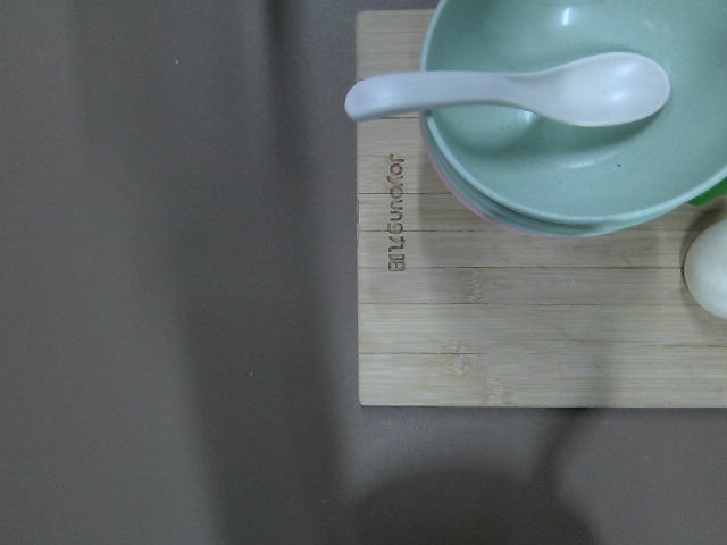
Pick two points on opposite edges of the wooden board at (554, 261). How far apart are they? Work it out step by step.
Actual size ≈ 19.7 cm
Opposite edges: (358, 261), (682, 261)
Apparent size = 682 - 358 = 324 px
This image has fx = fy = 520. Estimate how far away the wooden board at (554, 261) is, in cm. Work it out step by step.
Distance from the camera = focal length × actual size / apparent size = 520 × 19.7 / 324 = 31.6 cm
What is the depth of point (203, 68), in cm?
33.3
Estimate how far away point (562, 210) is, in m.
0.238
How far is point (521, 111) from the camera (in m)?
0.267
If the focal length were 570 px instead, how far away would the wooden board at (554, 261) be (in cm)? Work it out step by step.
Distance from the camera = focal length × actual size / apparent size = 570 × 19.7 / 324 = 34.7 cm
